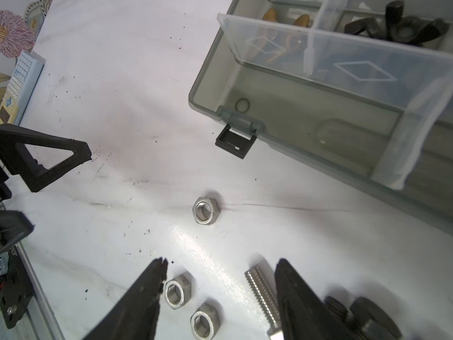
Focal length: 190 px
<question>If this photo were rotated 180 degrees, which would then sit nearer the bottom edge, the silver screw at x=263, y=292 or the silver nut at x=206, y=210?</question>
<answer>the silver nut</answer>
<question>With pixel x increasing to the right, is the image centre's x minus the grey organiser box at x=348, y=124's x-coordinate positive or negative?</question>
<answer>negative</answer>
